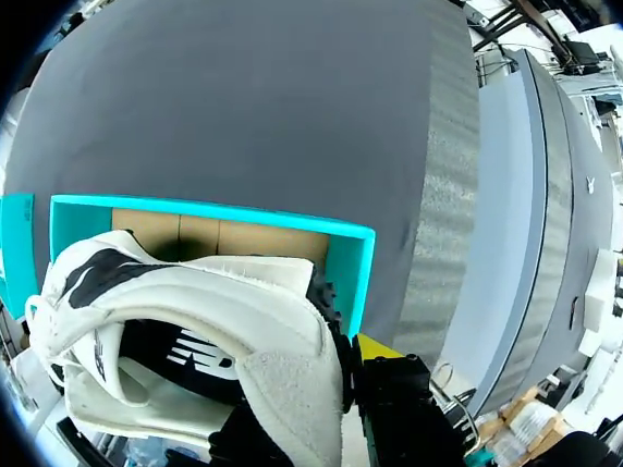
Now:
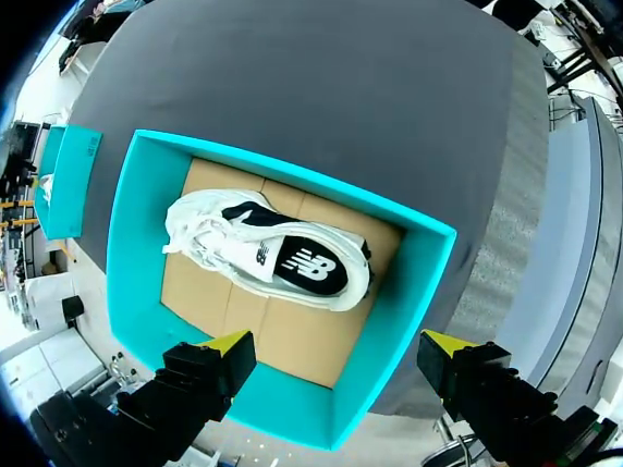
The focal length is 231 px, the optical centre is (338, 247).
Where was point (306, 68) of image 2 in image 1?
[204, 77]
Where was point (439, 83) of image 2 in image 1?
[347, 60]
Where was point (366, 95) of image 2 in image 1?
[267, 91]
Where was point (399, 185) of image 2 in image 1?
[316, 180]
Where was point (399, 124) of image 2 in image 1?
[306, 115]
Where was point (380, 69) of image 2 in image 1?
[281, 59]
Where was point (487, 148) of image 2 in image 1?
[409, 119]
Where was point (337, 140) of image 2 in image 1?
[243, 149]
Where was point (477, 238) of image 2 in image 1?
[413, 216]
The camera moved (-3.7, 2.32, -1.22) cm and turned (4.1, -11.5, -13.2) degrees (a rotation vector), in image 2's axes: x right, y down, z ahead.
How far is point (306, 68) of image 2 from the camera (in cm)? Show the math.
Same point in image 1: (204, 77)
Lens distortion: too large to triangulate
Depth by eye ≈ 29.0 cm
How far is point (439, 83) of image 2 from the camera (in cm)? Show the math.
Same point in image 1: (347, 60)
Lens distortion: too large to triangulate
Depth by eye ≈ 28.6 cm
